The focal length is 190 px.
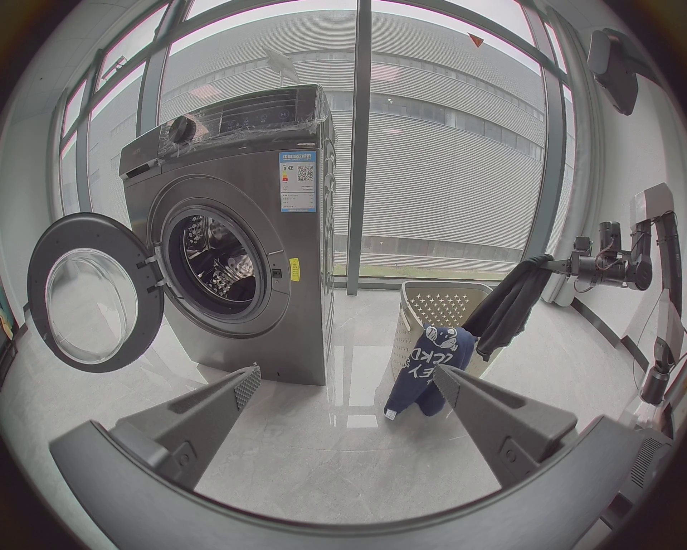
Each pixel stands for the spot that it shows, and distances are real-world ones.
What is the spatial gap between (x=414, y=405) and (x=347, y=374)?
0.901 feet

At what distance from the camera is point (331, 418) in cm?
51.3

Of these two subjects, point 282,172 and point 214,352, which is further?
point 214,352

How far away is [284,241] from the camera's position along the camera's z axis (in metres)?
0.359

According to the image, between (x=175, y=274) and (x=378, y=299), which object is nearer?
(x=175, y=274)

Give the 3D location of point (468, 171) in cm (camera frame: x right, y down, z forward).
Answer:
(79.8, -65.7, 94.8)

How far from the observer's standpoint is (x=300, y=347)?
1.651ft

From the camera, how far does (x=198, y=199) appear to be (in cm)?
32.7

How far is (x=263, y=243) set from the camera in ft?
1.217

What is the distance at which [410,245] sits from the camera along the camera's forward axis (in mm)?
1189

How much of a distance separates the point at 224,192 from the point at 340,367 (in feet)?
2.285

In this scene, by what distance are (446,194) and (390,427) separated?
1.236 m

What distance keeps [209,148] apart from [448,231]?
130.5cm

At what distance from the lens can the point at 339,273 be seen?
1.242 metres

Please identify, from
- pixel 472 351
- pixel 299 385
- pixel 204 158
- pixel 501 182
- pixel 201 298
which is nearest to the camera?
pixel 204 158

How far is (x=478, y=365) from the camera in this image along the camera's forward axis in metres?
0.493

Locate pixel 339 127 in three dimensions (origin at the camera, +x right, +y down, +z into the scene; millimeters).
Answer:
(-20, -777, 822)

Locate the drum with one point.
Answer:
(214, 262)
